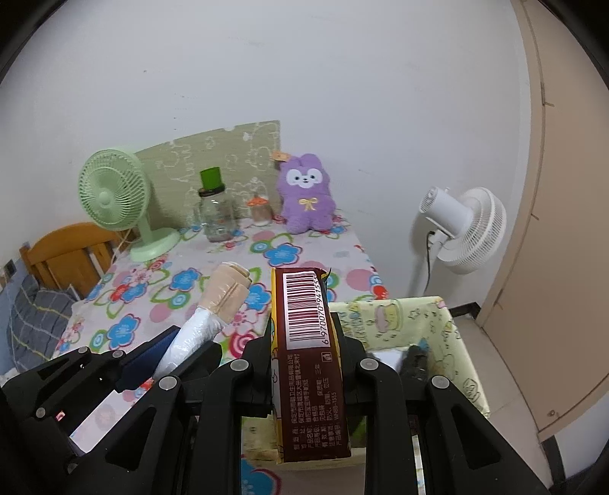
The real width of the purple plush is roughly 4.7in.
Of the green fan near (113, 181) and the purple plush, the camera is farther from the purple plush.
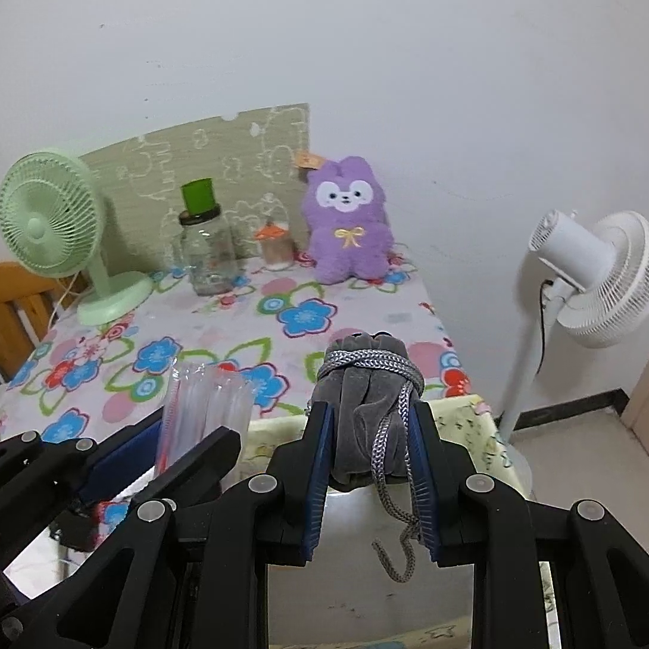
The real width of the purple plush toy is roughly 4.8in.
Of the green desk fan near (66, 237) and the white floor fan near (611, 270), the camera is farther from the white floor fan.
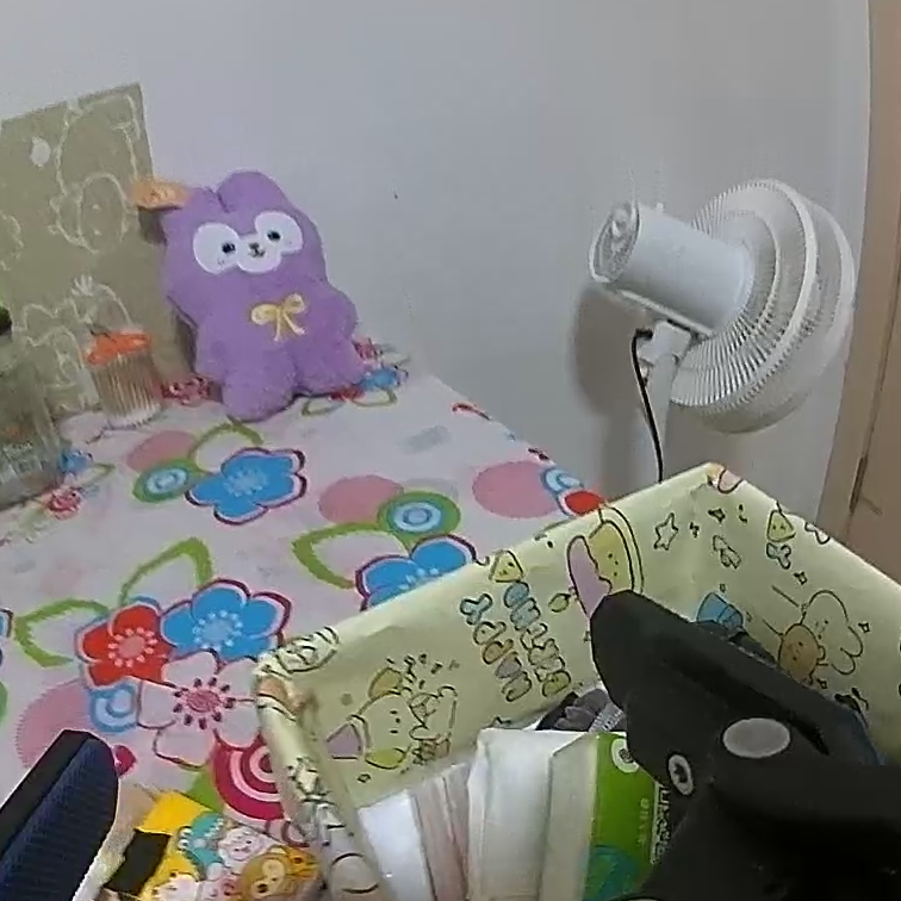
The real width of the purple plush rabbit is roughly 4.6in.
